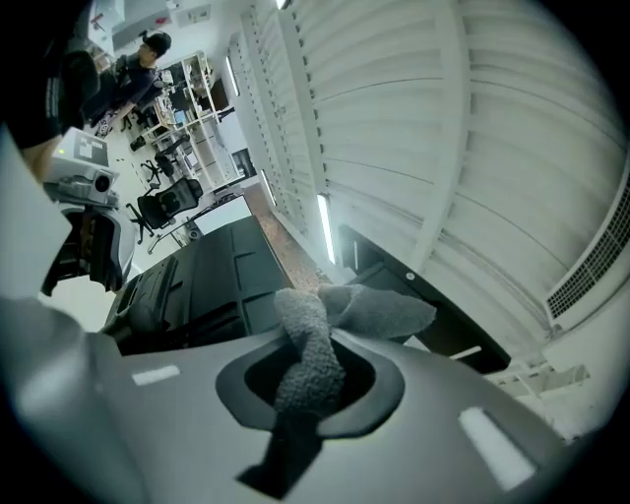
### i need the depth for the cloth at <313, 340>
Around 8.0 centimetres.

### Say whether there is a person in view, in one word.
Yes

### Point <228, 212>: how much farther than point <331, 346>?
Around 208.8 centimetres.

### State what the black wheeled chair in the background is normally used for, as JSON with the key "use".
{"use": "sitting"}

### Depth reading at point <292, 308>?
Around 9.6 centimetres.

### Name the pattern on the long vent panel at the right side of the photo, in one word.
Grid

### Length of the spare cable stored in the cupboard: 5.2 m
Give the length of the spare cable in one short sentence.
The spare cable is 5.2 m long.

